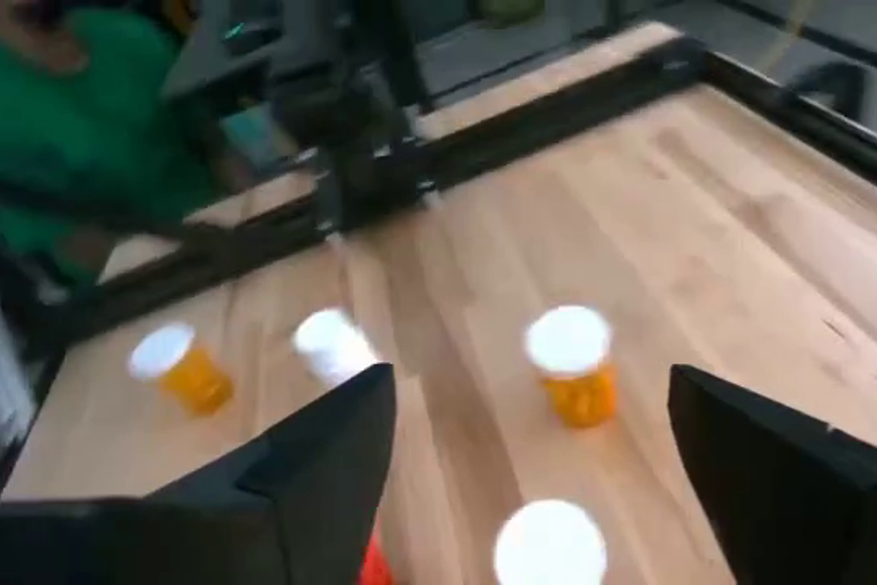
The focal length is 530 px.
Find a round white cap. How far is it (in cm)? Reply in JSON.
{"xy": [551, 550], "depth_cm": 21.3}
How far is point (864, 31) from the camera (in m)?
2.185
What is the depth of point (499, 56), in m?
2.895
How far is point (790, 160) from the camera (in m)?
0.427
